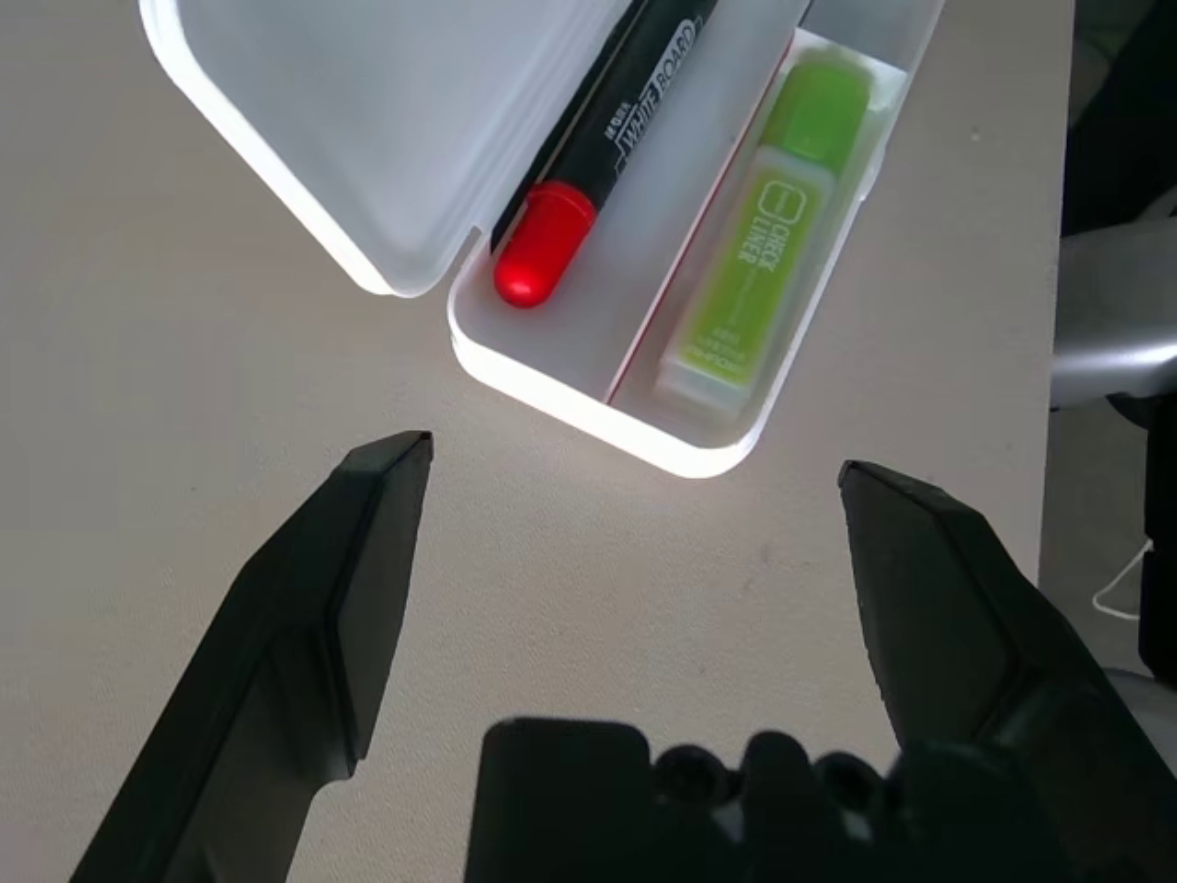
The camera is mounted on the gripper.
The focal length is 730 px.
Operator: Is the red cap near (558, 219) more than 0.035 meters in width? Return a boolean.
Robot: False
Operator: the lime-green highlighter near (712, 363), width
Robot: 2.1 centimeters
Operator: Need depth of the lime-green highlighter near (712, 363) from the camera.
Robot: 18.3 centimeters
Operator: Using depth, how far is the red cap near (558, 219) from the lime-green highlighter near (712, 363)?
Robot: 5.5 centimeters
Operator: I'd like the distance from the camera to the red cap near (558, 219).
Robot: 19.0 centimeters
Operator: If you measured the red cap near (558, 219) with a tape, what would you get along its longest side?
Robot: 3.5 centimeters
